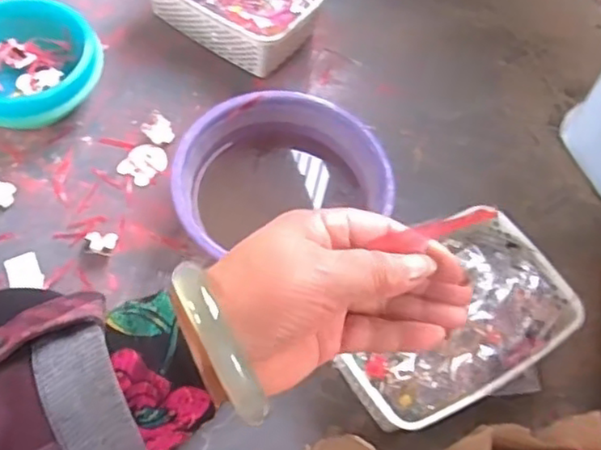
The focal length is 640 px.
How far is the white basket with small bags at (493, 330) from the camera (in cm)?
81.0
